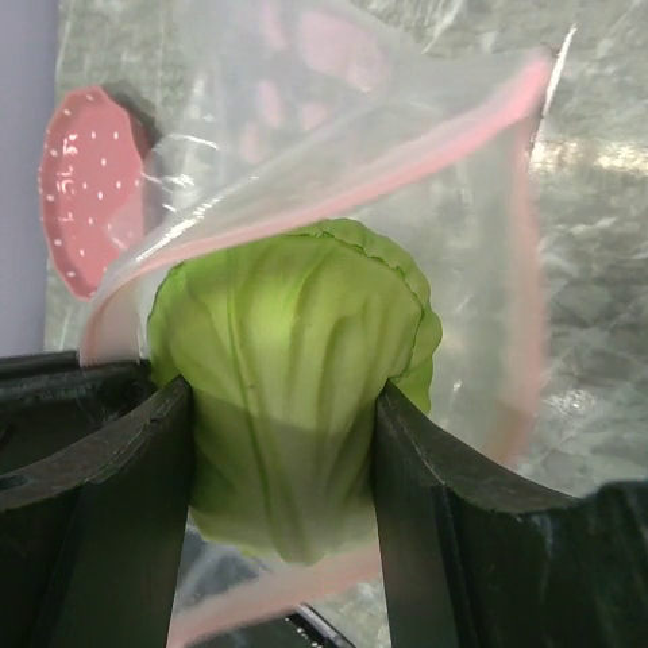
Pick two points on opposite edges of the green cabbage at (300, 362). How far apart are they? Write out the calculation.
True span ≈ 8.0 cm
Opposite edges: (267, 239), (350, 547)
Apparent span = sqrt((350 - 267)^2 + (547 - 239)^2) = 319 px
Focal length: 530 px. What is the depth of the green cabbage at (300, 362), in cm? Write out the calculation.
Depth = focal length * true span / apparent span = 530 * 8.0 / 319 = 13.3 cm
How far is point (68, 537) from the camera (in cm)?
6.3
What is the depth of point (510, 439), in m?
0.275
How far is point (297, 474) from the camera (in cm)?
12.3
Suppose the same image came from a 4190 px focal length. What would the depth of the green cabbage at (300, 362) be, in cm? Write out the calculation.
Depth = focal length * true span / apparent span = 4190 * 8.0 / 319 = 105.1 cm
